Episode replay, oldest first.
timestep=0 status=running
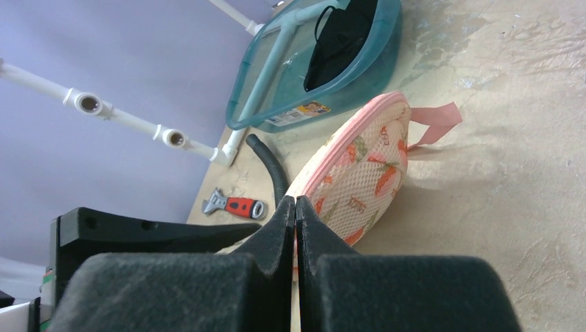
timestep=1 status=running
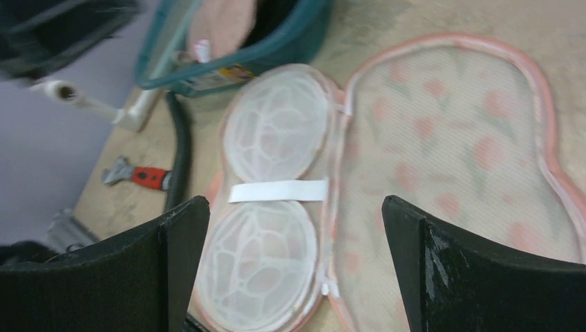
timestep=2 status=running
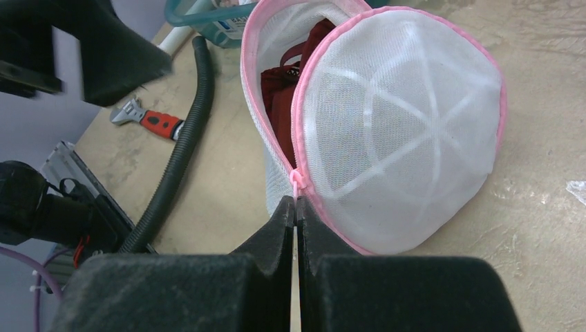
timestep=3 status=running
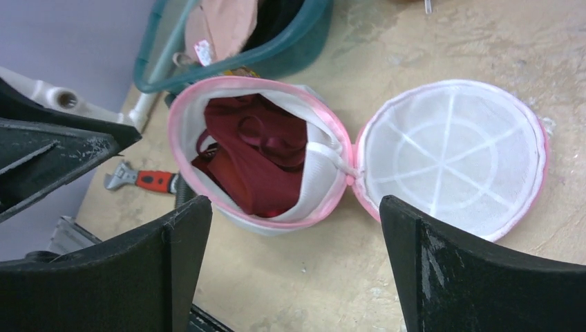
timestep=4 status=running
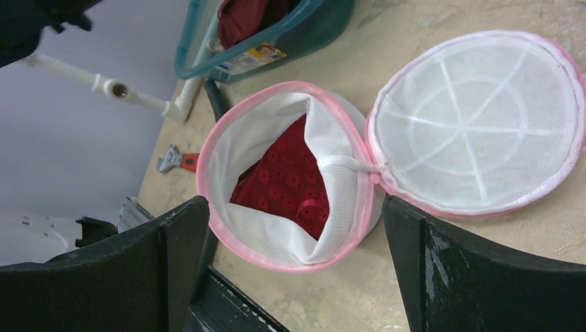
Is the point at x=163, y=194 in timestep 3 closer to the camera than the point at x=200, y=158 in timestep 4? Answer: no
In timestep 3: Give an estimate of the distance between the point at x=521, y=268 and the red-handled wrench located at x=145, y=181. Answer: 551 mm
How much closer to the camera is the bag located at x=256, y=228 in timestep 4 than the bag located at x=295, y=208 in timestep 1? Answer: 48 mm
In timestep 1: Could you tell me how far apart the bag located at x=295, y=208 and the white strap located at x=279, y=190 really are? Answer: 31 mm
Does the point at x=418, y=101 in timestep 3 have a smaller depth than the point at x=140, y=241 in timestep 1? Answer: no
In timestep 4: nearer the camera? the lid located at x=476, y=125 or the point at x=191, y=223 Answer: the point at x=191, y=223
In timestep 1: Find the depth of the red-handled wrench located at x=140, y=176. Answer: 513 mm
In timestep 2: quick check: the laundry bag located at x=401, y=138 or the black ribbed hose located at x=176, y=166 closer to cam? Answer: the laundry bag
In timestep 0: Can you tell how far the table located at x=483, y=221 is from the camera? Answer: 266 mm
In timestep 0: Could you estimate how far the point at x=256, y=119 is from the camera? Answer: 496 mm
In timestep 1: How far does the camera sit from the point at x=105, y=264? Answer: 70 mm
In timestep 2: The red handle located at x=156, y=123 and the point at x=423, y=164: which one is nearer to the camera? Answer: the point at x=423, y=164
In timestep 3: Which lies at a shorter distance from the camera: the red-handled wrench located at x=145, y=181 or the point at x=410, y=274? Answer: the point at x=410, y=274
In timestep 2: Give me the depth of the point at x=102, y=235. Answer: 413 mm
